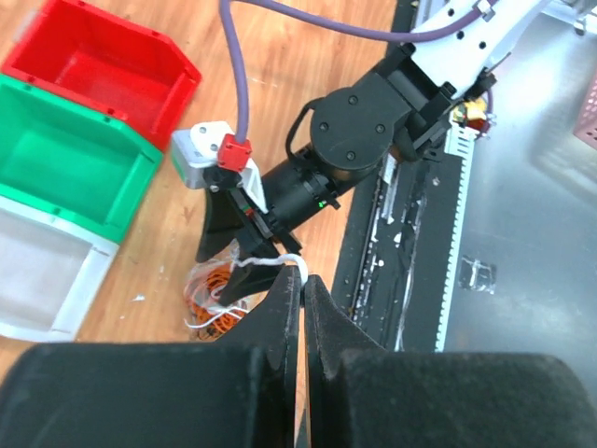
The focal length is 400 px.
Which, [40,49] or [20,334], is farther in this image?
[40,49]

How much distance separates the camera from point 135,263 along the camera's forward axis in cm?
48.8

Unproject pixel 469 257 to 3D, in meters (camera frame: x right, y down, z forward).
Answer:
(0.244, 0.047, 0.569)

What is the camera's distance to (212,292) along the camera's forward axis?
0.45 meters

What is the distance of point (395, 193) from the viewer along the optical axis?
0.57 metres

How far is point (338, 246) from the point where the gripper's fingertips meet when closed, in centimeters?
39.4

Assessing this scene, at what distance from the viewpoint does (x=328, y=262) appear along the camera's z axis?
0.53 m

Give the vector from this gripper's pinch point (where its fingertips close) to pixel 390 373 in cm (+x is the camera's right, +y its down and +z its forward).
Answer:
(0.6, -0.8, -11.6)

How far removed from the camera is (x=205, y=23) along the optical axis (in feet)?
1.90

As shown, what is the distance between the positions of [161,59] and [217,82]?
82 mm

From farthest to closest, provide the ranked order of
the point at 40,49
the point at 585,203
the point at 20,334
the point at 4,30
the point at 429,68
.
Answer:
the point at 585,203 → the point at 4,30 → the point at 40,49 → the point at 20,334 → the point at 429,68

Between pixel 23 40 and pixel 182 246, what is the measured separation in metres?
0.28

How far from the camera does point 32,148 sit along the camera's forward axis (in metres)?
0.49

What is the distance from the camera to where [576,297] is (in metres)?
0.59

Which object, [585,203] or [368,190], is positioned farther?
[585,203]

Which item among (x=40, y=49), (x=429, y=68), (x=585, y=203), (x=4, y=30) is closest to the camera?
(x=429, y=68)

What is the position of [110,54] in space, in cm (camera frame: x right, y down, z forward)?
(-24.6, -22.1, 52.7)

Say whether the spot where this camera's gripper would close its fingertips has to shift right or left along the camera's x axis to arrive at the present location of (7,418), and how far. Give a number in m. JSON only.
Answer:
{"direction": "left", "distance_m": 0.024}

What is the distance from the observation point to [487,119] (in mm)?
626

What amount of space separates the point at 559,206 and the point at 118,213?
63.3cm

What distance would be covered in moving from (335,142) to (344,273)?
290 mm

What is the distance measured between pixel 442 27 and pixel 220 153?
0.19 meters

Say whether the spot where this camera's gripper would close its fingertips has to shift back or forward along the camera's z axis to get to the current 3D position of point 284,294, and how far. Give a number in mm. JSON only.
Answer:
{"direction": "back", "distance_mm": 35}

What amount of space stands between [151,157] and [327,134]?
0.28 meters

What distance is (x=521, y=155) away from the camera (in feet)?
2.07

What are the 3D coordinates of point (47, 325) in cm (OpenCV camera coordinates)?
(-28.2, 11.3, 44.9)
